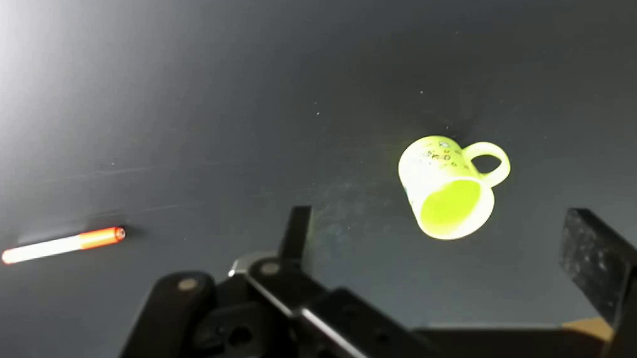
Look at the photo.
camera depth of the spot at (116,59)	47.7 cm.
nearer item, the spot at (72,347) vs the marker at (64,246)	The marker at (64,246).
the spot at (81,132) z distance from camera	51.6 cm.
